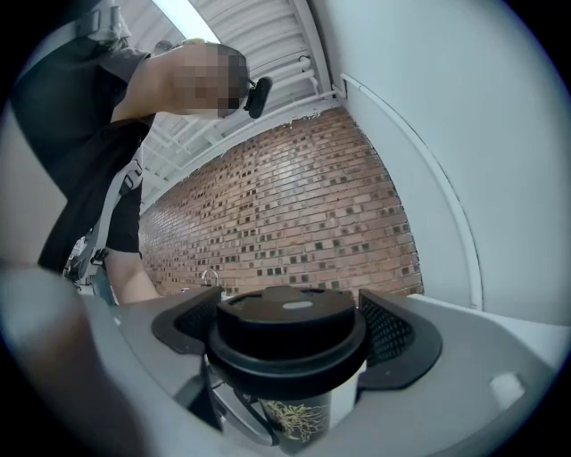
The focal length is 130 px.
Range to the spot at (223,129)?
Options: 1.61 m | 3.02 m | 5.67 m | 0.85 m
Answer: 1.61 m
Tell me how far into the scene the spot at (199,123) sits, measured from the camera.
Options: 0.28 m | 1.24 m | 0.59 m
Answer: 1.24 m
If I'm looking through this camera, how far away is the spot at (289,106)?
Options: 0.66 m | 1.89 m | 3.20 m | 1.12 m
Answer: 1.12 m
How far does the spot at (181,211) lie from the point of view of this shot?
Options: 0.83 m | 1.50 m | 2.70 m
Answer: 1.50 m
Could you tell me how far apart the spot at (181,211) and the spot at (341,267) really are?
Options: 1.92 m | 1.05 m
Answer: 1.92 m
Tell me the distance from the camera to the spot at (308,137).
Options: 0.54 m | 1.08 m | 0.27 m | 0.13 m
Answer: 1.08 m
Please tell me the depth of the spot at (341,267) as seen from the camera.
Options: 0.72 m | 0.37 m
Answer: 0.72 m
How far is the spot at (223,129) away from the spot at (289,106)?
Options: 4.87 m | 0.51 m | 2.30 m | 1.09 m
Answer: 1.09 m
